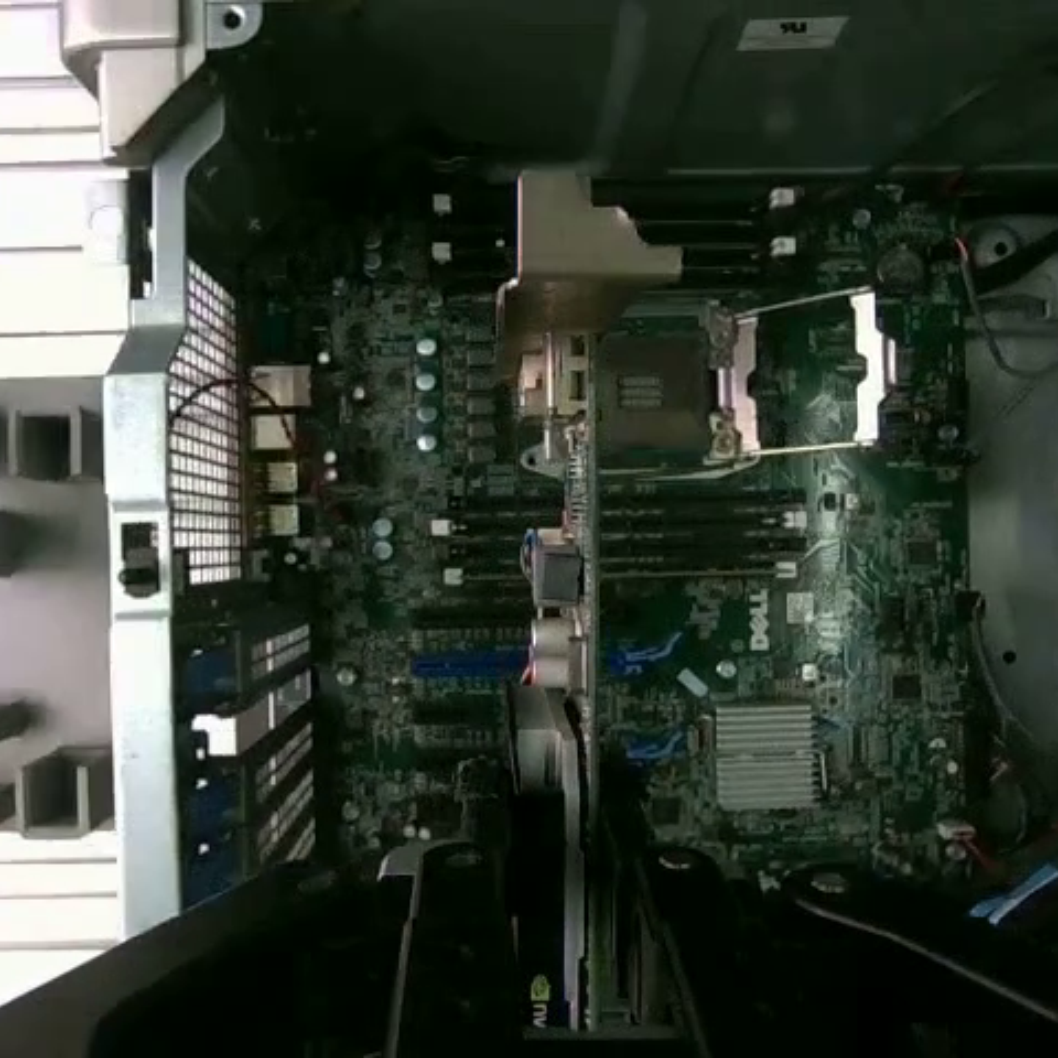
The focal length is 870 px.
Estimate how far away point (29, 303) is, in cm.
40.3
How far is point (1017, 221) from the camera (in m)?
0.395
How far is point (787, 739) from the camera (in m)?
0.372
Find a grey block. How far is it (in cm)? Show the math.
Location: (60, 787)
Edge pixels: (63, 750), (63, 836)
Size in pixels = 836 - 750 = 86 px
True size ≈ 3.9 cm
Distance = focal length * true size / size in pixels = 870 * 3.9 / 86 = 39.5 cm
